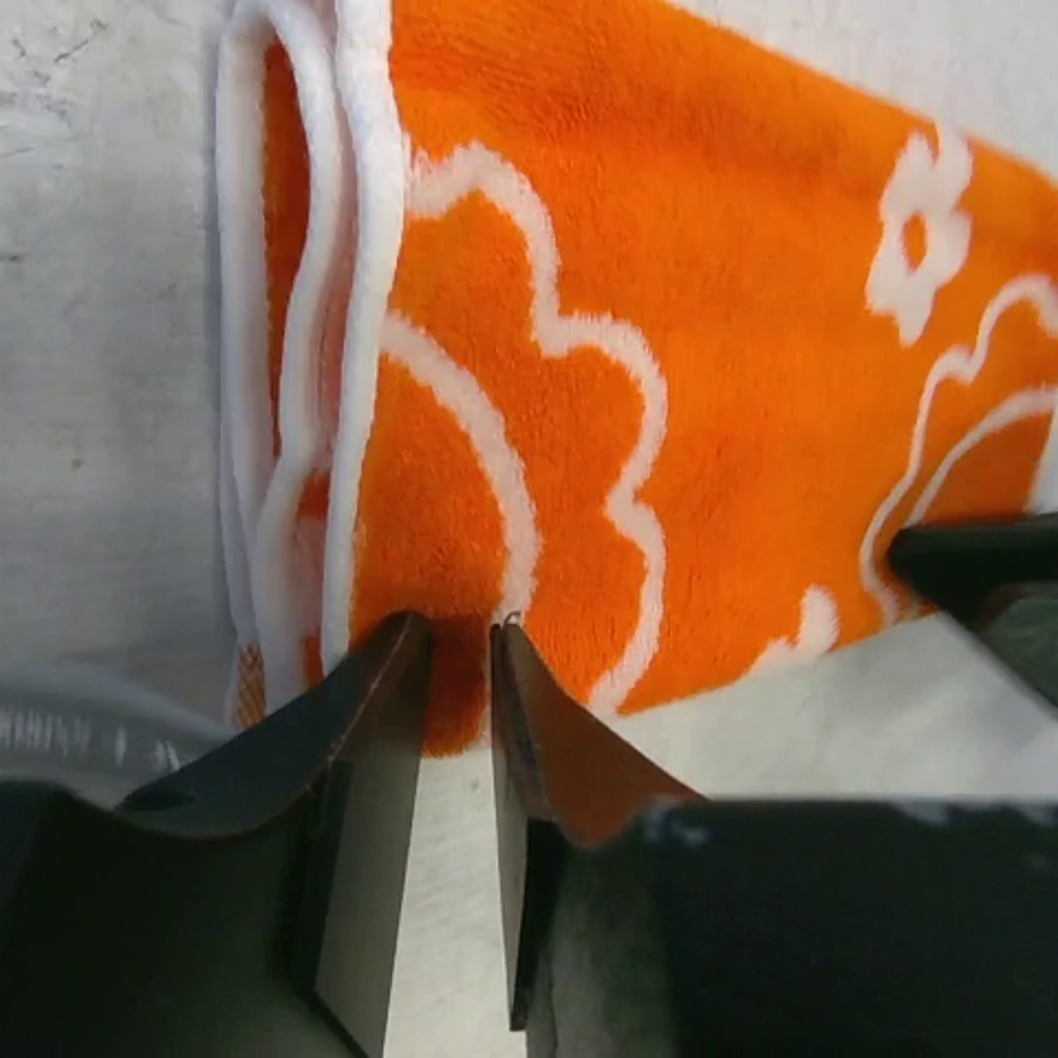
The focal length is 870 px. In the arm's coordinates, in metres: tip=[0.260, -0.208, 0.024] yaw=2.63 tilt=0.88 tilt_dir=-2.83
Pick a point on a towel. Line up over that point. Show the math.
Towel: pixel (624, 318)
Going straight down, the gripper lands at: (451, 638)
Gap right in the image ≈ 0.039 m
Gap up in the image ≈ 0.053 m
Image right, in the arm's axes = (cos(yaw), sin(yaw)) = (cos(2.63), sin(2.63)) = (-0.872, 0.490)
Image up, in the arm's axes = (-sin(yaw), cos(yaw)) = (-0.490, -0.872)
Move = gap right · image right + gap up · image up = 0.039 · (-0.872, 0.490) + 0.053 · (-0.490, -0.872) = (-0.060, -0.027) m
New position = tip + move = (0.260, -0.208) + (-0.060, -0.027) = (0.200, -0.235) m
Distance to move = √((-0.060)² + (-0.027)²) = 0.066 m
Already lined up (within 0.02 m)? 0.066 ≥ 0.02, so no
